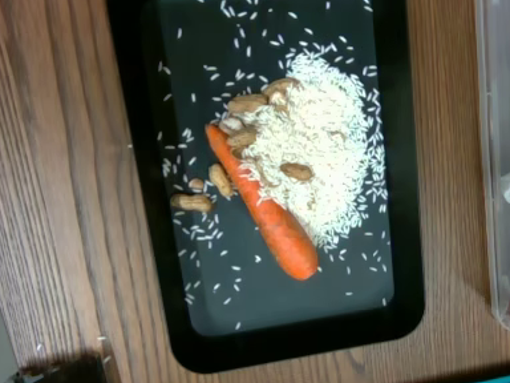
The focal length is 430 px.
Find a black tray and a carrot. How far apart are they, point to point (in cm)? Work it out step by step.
Black tray: at (355, 307), depth ≈ 35.5 cm
Carrot: at (290, 245), depth ≈ 31.2 cm
Difference across the image ≈ 7.4 cm
Depth difference = 35.5 - 31.2 = 4.3 cm
Total distance = √(difference across the image² + depth difference²) = √(7.4² + 4.3²) = 8.6 cm
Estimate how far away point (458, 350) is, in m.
0.380
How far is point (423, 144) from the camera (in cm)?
33.9
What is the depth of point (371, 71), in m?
0.320
